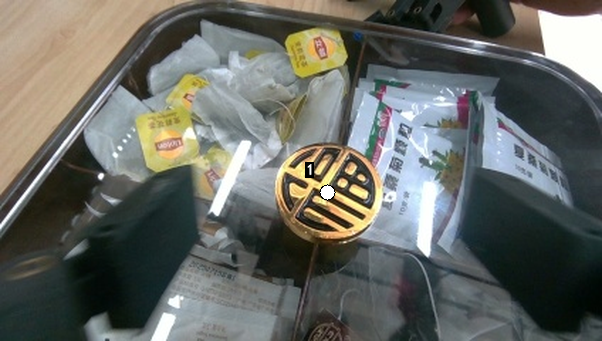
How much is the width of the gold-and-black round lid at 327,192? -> 32 mm
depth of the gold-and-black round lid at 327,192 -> 94 mm
